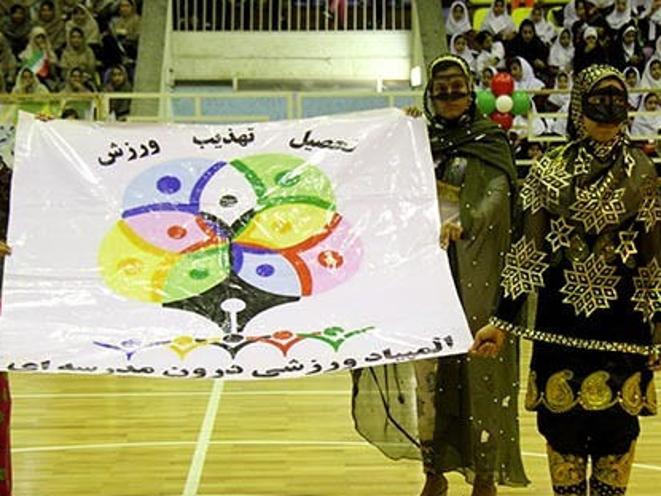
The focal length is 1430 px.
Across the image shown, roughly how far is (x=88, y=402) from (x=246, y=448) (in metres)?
1.55

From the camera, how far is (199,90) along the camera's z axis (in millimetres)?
16515

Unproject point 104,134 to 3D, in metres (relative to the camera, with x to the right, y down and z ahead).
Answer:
(-0.83, -0.42, 5.26)

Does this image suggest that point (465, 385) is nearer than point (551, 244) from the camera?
No

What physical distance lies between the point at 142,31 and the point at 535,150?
195 inches

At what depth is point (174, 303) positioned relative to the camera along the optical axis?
479 centimetres

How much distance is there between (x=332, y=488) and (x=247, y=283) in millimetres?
1153

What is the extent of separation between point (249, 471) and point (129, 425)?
1249mm

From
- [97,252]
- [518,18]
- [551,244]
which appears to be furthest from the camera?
[518,18]

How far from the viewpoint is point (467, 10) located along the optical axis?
652 inches

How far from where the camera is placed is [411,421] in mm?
5354

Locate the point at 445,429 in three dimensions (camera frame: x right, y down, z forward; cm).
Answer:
(42, 66, 516)

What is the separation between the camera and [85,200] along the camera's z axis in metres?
5.07

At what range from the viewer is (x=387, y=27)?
17134 millimetres

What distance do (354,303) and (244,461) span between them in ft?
5.35

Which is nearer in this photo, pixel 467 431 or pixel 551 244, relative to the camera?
pixel 551 244

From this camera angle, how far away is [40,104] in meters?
12.9

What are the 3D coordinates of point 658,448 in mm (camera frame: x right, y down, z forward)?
(1448, 886, 6274)

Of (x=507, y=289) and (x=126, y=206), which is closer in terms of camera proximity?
(x=507, y=289)

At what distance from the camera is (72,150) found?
518 centimetres

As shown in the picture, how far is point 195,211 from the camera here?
515 centimetres

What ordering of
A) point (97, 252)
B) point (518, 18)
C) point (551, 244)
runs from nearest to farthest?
1. point (551, 244)
2. point (97, 252)
3. point (518, 18)

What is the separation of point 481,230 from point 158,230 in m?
1.15
